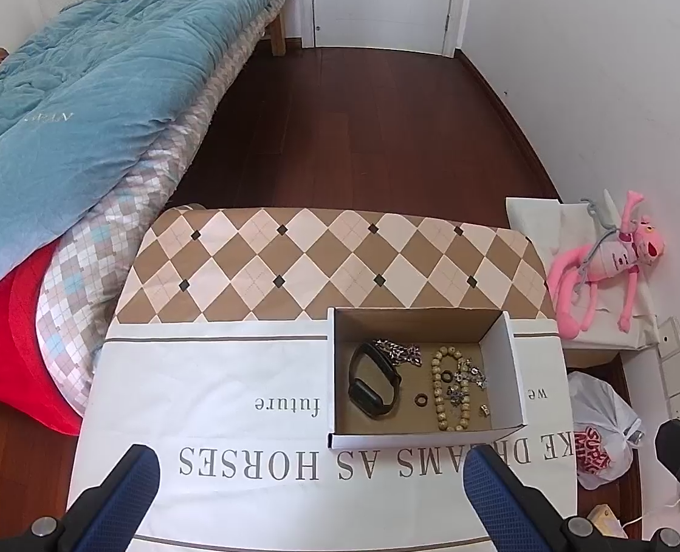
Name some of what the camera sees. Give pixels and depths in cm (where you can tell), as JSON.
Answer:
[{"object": "black watch band", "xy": [372, 381]}, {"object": "open cardboard box", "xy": [510, 367], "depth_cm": 32.6}, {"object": "cloth-covered table", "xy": [246, 364], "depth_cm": 38.5}, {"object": "beige bead bracelet", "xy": [446, 391]}, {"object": "silver chain", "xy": [401, 350]}, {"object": "blue quilt", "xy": [33, 127], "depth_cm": 39.7}]

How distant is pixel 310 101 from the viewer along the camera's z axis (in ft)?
5.207

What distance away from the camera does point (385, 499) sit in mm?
308

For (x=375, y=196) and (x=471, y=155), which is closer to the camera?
(x=375, y=196)

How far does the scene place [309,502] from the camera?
0.996 ft

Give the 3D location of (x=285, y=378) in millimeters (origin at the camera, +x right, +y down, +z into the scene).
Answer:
(-57, 107, 379)

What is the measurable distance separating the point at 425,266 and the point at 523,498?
1.343 ft

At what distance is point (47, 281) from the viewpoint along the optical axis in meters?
0.394

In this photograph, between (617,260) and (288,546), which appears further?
(617,260)

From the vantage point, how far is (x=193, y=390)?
14.36 inches

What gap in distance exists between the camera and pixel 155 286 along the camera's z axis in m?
0.442

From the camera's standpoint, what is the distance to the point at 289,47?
6.633 feet

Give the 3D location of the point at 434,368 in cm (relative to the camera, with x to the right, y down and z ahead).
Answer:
(10.2, 9.6, 38.2)

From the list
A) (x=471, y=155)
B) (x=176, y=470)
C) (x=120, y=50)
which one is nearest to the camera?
(x=176, y=470)

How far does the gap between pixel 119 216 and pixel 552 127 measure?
4.545 feet

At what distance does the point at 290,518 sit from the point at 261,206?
1.006 metres

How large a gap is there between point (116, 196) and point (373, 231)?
41.0 centimetres

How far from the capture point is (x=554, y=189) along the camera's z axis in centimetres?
119.4
